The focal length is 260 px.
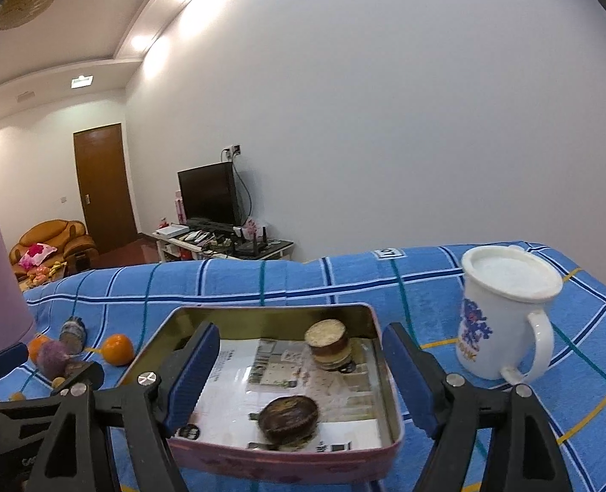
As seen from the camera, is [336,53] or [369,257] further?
[336,53]

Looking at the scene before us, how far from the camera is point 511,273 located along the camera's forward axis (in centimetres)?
17.0

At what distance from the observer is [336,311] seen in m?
0.243

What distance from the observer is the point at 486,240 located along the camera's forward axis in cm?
92.5

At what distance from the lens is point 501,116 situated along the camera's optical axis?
0.720m

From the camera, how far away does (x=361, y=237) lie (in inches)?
52.85

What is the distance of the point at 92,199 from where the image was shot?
10.393ft

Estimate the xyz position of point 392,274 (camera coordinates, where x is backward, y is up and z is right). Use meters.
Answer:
(-0.283, -0.032, 0.101)

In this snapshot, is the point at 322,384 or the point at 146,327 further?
the point at 146,327

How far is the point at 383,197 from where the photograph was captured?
3.936 feet

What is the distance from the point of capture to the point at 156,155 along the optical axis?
271.2 centimetres

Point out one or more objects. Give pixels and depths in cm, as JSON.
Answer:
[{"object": "box", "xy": [288, 461], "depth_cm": 10.4}, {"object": "brown fruit", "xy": [290, 419], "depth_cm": 14.2}, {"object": "lid", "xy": [513, 273], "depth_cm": 16.9}]

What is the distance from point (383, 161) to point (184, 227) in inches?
70.99

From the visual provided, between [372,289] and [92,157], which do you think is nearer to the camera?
[372,289]

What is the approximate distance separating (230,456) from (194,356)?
80 mm

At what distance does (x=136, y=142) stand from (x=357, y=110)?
138.58 inches

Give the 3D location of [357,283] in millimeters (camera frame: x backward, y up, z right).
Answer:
(-281, -41, 60)

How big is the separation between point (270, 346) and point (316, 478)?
0.153 m
